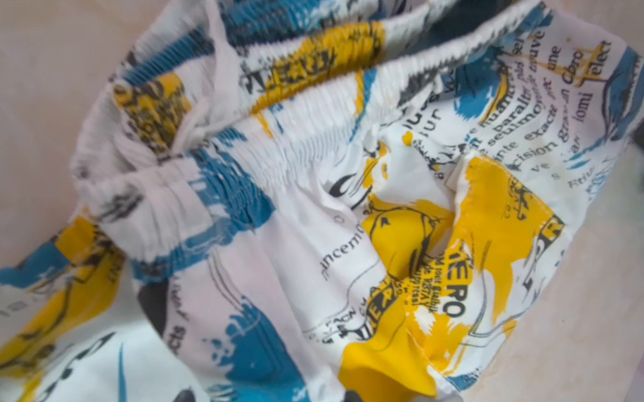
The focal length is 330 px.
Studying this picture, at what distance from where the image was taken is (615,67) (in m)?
0.176

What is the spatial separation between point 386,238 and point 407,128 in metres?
0.052

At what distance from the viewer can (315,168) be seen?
119 mm

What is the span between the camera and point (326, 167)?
0.414 ft

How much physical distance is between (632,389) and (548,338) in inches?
15.51

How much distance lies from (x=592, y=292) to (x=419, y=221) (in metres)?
0.346

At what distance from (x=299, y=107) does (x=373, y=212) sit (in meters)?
0.085

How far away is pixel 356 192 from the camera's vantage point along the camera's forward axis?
0.525 feet

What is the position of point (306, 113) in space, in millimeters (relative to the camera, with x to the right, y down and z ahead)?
(-6, -25, 105)

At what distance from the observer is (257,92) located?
100 mm

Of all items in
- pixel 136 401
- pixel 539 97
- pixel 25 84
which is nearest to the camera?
pixel 25 84

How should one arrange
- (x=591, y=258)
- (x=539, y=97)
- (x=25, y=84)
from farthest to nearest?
1. (x=591, y=258)
2. (x=539, y=97)
3. (x=25, y=84)

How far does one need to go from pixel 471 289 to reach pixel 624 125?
99mm

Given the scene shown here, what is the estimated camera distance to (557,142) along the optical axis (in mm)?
186

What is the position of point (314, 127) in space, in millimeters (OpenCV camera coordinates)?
(-3, -22, 108)

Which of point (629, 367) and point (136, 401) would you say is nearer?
point (136, 401)

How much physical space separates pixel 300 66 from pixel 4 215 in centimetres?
11.2

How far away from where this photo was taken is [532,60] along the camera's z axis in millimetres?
179

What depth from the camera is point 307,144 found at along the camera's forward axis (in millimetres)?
109

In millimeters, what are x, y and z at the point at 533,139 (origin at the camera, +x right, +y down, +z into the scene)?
(103, -28, 185)

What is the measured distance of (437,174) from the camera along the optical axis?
0.194 metres

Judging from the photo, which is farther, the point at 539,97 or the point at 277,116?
the point at 539,97

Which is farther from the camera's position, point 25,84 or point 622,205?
point 622,205
